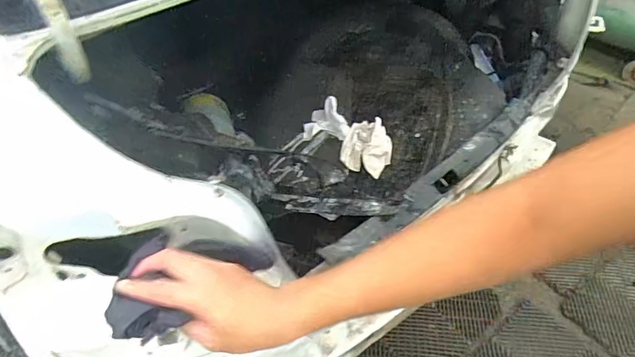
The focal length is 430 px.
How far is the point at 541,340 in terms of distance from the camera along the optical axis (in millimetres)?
1273

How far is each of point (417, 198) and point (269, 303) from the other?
49.2 centimetres

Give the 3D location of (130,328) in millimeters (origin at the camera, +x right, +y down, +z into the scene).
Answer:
(-168, 135, 391)

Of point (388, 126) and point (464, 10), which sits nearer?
point (388, 126)

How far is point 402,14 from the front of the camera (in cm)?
117.9

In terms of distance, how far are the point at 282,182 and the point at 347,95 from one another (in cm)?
28.5

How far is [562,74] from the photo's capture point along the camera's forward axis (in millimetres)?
943

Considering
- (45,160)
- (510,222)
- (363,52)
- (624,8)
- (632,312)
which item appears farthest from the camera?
(624,8)

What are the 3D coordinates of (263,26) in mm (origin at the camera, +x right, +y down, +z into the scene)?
(-138, -386, 1101)

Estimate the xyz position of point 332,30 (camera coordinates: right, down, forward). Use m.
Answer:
(0.041, -0.407, 1.200)

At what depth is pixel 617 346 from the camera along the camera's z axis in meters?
1.242

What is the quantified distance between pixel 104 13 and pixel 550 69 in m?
1.066

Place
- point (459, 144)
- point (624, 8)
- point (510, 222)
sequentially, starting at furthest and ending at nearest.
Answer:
1. point (624, 8)
2. point (459, 144)
3. point (510, 222)

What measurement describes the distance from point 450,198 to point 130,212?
621 mm

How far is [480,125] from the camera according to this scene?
3.120 feet

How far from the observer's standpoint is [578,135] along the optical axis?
6.148 ft

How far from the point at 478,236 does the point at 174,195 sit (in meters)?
0.301

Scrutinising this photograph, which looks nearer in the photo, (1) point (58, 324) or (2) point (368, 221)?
(1) point (58, 324)

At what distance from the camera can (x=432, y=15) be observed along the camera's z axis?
1.181 meters

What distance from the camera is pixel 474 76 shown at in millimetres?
1010

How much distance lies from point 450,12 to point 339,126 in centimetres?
47.6

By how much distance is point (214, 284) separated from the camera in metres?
0.394

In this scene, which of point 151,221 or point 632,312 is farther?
point 632,312
